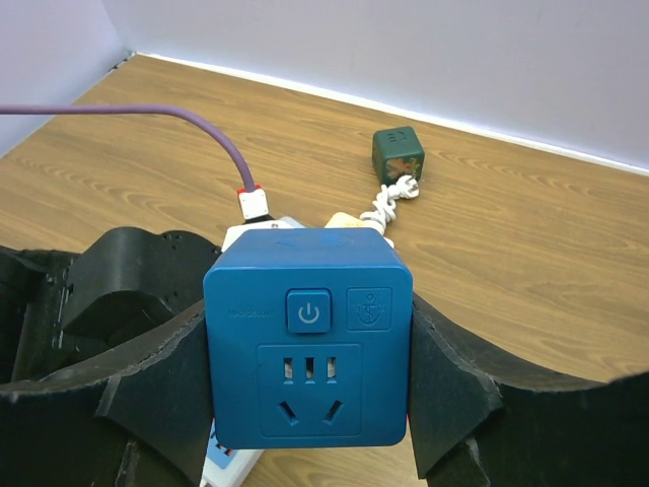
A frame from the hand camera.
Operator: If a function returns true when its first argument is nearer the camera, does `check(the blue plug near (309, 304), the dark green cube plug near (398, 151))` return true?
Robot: yes
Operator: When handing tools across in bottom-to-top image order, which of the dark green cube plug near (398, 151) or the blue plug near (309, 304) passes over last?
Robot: the dark green cube plug
